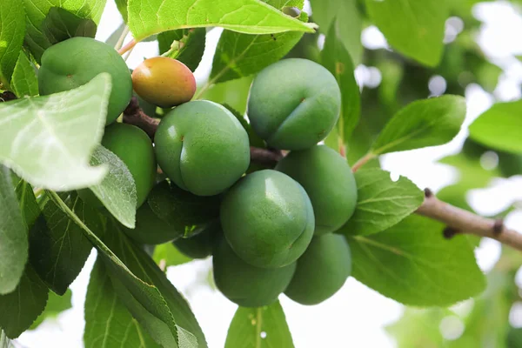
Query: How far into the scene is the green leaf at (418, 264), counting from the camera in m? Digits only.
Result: 0.443
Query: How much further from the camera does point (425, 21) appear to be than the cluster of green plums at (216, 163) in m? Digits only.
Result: 0.195
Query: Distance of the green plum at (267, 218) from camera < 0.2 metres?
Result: no
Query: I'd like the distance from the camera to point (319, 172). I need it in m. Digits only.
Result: 0.373
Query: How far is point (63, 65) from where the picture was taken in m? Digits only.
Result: 0.317
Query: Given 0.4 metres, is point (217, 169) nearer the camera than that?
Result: yes
